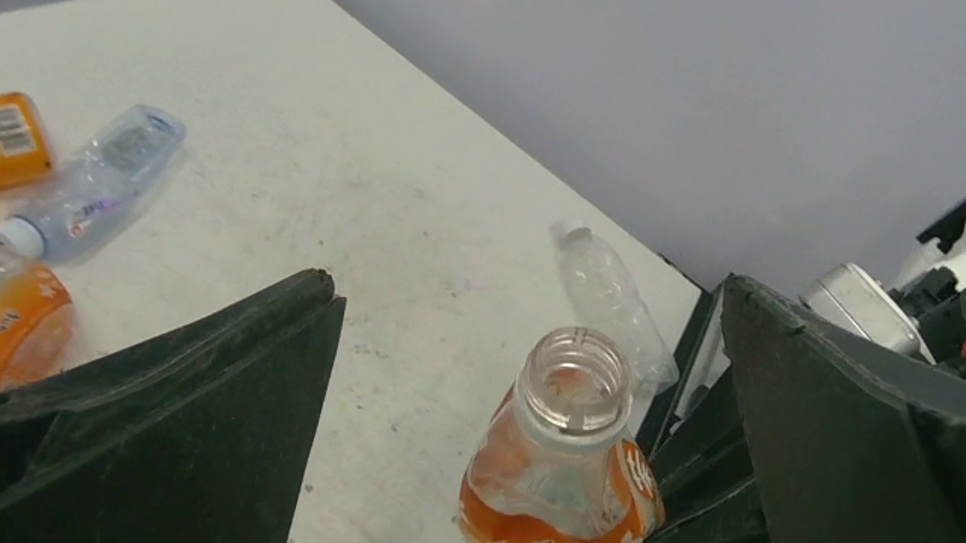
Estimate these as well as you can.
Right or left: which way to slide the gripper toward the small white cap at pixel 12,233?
Left
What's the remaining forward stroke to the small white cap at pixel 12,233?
17.1 cm
